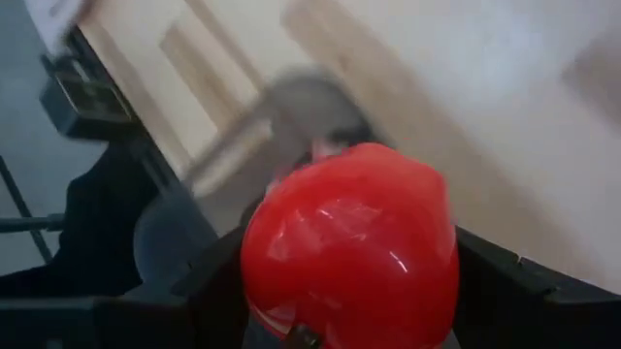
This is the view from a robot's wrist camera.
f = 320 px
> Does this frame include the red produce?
yes
